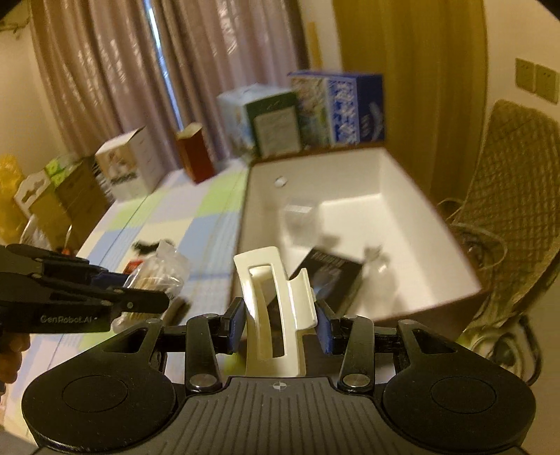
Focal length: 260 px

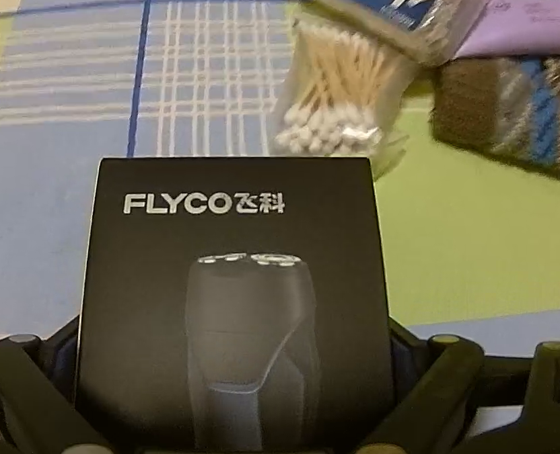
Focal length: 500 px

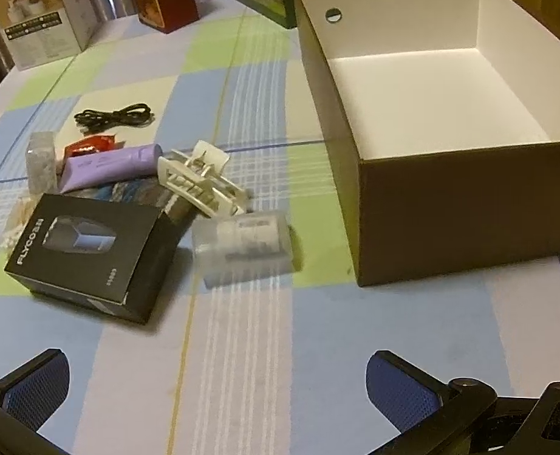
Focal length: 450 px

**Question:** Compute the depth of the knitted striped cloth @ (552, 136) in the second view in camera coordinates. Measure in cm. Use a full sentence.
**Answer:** The estimated depth of the knitted striped cloth @ (552, 136) in the second view from the camera is 19.6 centimeters.

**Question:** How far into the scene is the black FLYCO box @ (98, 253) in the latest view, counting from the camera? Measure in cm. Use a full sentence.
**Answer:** From the lens, the black FLYCO box @ (98, 253) in the latest view is about 30.8 centimeters away.

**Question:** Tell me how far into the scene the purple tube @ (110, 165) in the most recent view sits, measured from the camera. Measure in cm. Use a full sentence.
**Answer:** As far as I can tell, the purple tube @ (110, 165) in the most recent view is 40.4 centimeters from the camera.

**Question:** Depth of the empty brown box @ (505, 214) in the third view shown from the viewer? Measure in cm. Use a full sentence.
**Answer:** The empty brown box @ (505, 214) in the third view shown has a depth from the camera of 27.7 centimeters.

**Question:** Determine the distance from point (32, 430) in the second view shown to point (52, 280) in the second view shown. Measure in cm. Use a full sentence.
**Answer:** The 3D distance between point (32, 430) in the second view shown and point (52, 280) in the second view shown comes to 11.8 centimeters.

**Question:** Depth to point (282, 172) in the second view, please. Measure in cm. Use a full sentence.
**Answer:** The picture puts point (282, 172) in the second view at a depth of 12.7 centimeters.

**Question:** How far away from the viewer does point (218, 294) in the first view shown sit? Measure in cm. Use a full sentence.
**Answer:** The z-distance from the camera to point (218, 294) in the first view shown is 39.2 centimeters.

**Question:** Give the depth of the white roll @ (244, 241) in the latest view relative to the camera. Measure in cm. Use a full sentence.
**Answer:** The distance between the lens and the white roll @ (244, 241) in the latest view is 33.5 centimeters.

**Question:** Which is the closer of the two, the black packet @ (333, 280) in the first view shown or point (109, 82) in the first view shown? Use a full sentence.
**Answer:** Of the black packet @ (333, 280) in the first view shown and point (109, 82) in the first view shown, the one in front from the camera's view is the black packet @ (333, 280) in the first view shown.

